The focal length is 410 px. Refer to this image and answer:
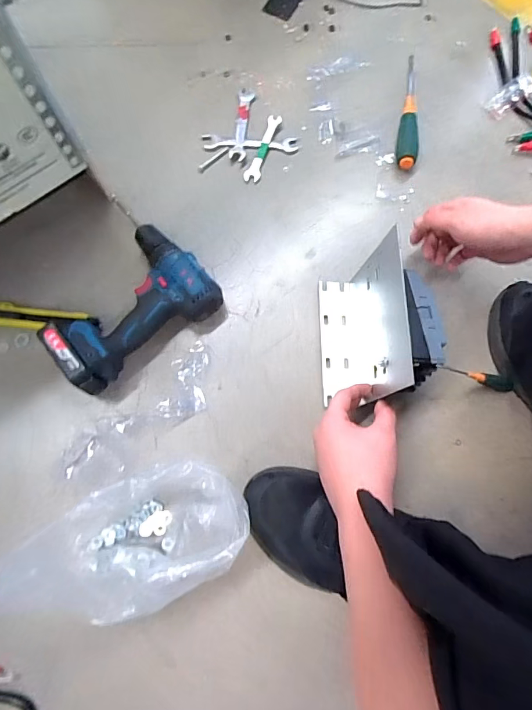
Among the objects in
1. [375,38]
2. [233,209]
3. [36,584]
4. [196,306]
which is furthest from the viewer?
[375,38]

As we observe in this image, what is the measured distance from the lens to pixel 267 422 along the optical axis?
53.2 centimetres

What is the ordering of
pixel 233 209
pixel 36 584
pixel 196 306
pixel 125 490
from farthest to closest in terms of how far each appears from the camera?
pixel 233 209
pixel 196 306
pixel 125 490
pixel 36 584

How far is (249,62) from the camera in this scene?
0.677m

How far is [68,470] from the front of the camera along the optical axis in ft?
1.701

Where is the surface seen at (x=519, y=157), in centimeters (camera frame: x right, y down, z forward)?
(37.8, -29.5, 61.7)

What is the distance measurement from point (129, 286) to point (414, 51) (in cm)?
59.4

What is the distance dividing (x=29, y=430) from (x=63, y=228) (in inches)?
11.28

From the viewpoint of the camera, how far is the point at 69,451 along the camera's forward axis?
1.725 feet

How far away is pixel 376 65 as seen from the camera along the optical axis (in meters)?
0.671

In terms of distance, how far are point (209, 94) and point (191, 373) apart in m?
0.462

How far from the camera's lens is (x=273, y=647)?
45.9 centimetres

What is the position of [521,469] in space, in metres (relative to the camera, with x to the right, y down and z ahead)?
(0.313, 0.140, 0.507)

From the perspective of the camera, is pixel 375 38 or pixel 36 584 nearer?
pixel 36 584

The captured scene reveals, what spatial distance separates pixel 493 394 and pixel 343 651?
353 mm

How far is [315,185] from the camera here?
61.8 cm

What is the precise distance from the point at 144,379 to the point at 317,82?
21.02 inches

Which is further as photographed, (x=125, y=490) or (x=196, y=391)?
(x=196, y=391)

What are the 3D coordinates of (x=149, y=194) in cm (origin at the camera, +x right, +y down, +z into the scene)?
(-17.3, -23.8, 61.4)

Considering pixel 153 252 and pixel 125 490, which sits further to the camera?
pixel 153 252

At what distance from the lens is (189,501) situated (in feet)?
1.557

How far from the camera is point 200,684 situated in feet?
1.488

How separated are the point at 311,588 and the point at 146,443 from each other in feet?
0.851
